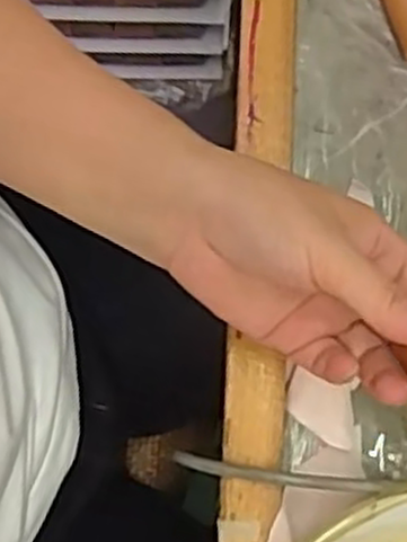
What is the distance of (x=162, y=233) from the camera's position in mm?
355

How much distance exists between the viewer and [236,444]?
1.337ft

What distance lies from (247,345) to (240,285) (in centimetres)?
7.1

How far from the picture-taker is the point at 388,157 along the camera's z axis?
46.0cm

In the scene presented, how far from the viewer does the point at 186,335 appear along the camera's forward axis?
2.091 feet

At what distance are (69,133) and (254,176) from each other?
77mm

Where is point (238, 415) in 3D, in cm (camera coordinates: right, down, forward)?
(1.6, 6.8, 41.1)

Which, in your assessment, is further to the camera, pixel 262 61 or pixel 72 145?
pixel 262 61

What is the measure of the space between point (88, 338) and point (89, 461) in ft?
0.233

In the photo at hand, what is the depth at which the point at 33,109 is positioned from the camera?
356mm

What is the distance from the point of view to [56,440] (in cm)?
43.8

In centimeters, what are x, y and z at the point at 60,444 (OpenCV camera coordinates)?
(-7.2, 8.7, 44.0)

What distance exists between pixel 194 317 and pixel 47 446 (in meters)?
0.234

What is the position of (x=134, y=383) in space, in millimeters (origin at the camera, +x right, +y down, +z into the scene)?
(-44, 72, 558)

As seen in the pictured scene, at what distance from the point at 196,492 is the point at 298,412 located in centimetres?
23.1

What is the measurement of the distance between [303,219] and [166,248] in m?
0.060

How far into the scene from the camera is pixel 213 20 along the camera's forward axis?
591 millimetres

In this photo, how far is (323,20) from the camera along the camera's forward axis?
47.3cm

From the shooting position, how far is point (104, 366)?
52.0 cm
